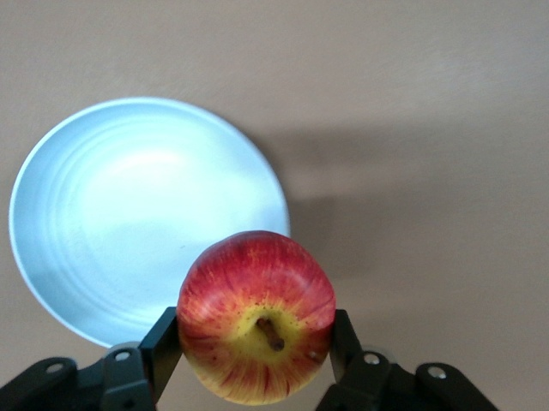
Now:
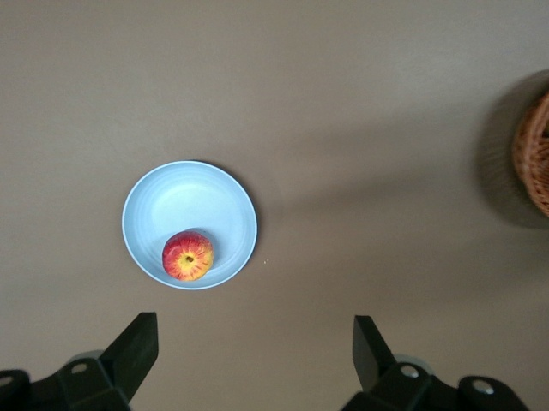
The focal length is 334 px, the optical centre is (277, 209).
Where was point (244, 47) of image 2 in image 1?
out of view
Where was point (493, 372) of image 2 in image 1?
out of view
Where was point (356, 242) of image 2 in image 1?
[448, 289]
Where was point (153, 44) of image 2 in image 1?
out of view
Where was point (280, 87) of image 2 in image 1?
out of view
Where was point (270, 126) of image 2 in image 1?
[337, 55]
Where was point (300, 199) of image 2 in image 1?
[368, 203]
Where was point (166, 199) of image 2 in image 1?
[113, 176]
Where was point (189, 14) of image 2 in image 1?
out of view
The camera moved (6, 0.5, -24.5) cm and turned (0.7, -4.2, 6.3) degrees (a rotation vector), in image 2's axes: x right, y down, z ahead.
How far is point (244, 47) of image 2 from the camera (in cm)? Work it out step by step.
Match in image 1: out of view, so can't triangulate
Depth ≈ 46.7 cm
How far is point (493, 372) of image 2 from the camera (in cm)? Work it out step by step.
Match in image 1: out of view, so can't triangulate
Depth ≈ 60.6 cm
